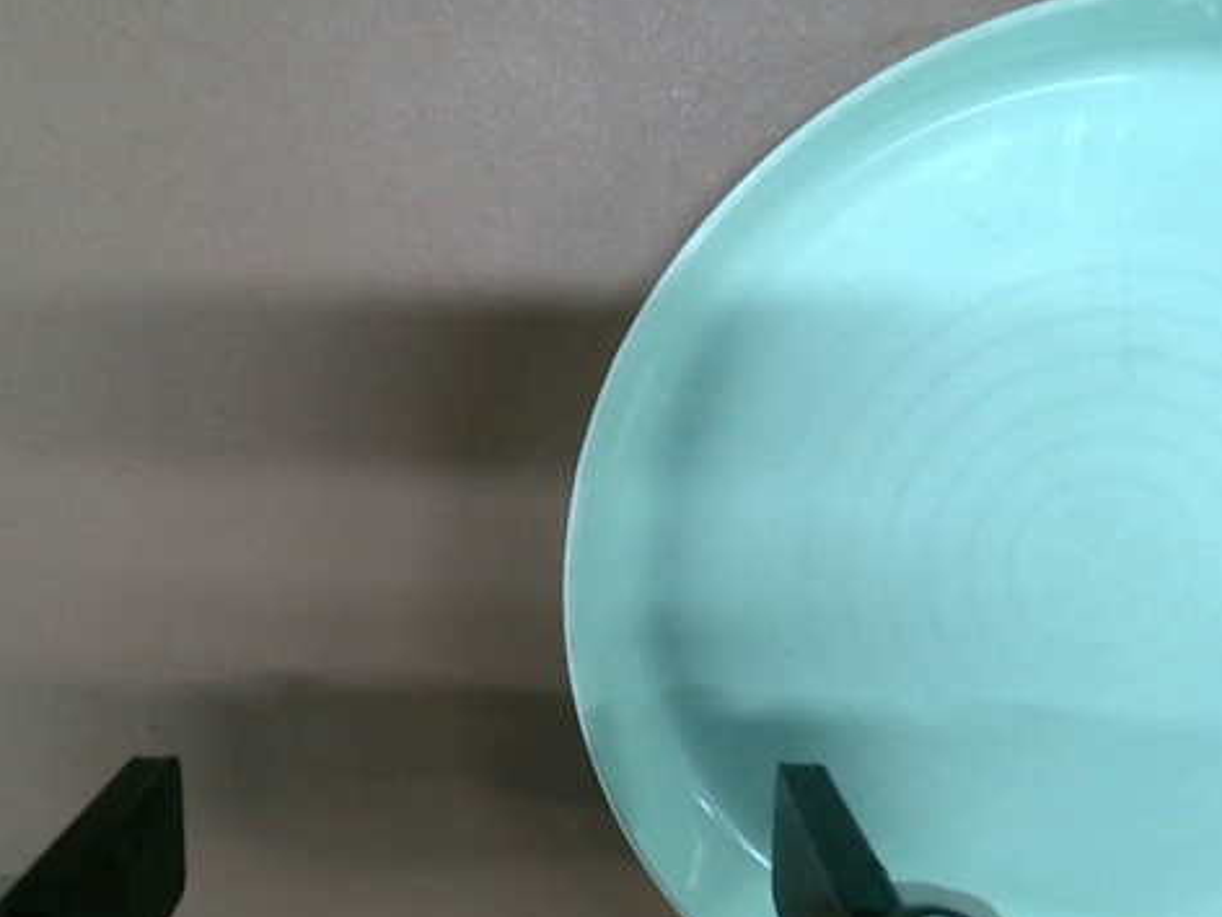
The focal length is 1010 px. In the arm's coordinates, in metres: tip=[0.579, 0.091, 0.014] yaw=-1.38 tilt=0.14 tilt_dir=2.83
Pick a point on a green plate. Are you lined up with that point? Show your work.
Green plate: at (969, 503)
Spot straight below the gripper: (491, 736)
Offset right in the picture ≈ 0.081 m
Offset up in the picture ≈ 0.043 m
Picture right, in the arm's axes = (cos(yaw), sin(yaw)) = (cos(-1.38), sin(-1.38)) = (0.190, -0.982)
Picture up, in the arm's axes = (-sin(yaw), cos(yaw)) = (0.982, 0.190)
Move = offset right · picture right + offset up · picture up = 0.081 · (0.190, -0.982) + 0.043 · (0.982, 0.190) = (0.058, -0.071) m
New position = tip + move = (0.579, 0.091) + (0.058, -0.071) = (0.637, 0.020) m
Distance to move = √(0.058² + (-0.071)²) = 0.092 m
Lined up (within 0.02 m)? 0.092 ≥ 0.02, so no
